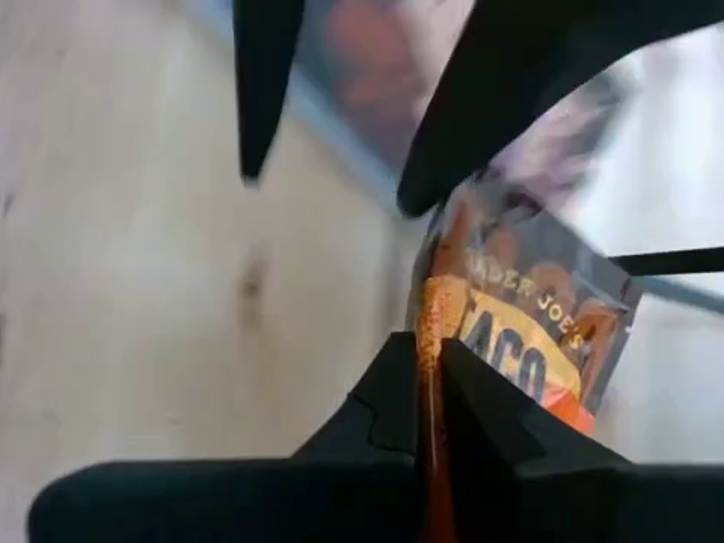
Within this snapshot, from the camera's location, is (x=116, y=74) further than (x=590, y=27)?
Yes

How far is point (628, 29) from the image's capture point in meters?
0.089

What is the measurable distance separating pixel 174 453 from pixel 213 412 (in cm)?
1.6

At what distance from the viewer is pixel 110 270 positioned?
0.486ft

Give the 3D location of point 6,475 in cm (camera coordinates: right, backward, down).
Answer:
(-9.6, -13.4, 5.5)

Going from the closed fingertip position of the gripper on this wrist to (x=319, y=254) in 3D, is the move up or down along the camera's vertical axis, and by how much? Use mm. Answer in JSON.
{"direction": "up", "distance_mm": 25}

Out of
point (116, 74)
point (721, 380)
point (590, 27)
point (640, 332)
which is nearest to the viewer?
point (590, 27)

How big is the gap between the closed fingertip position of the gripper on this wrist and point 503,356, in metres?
0.028

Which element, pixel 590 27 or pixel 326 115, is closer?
pixel 590 27

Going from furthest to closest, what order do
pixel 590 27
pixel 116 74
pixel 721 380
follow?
1. pixel 721 380
2. pixel 116 74
3. pixel 590 27

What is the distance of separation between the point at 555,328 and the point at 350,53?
0.121m

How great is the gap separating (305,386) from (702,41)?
329 mm

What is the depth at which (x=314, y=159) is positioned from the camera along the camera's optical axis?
0.588 feet

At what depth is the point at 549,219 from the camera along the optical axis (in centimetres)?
14.0

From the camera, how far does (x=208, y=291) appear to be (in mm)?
160

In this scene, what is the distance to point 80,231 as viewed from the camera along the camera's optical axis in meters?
0.145

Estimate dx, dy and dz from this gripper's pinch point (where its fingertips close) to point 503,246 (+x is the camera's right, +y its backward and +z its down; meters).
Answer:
(0.024, -0.023, -0.026)

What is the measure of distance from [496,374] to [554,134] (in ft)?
0.584

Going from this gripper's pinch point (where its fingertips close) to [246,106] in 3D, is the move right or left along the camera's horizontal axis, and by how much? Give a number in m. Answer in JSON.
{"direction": "left", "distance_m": 0.038}

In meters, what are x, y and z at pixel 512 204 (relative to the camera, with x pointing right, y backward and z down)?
(0.042, -0.136, -0.019)

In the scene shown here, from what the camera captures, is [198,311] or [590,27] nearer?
[590,27]

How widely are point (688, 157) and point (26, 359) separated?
34.1cm

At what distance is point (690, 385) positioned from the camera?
0.275m

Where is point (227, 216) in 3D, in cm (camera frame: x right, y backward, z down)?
(-4.5, -16.4, -1.8)

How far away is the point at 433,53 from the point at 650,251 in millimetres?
168

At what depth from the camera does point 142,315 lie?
15.1 centimetres

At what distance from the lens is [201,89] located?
16.3 centimetres
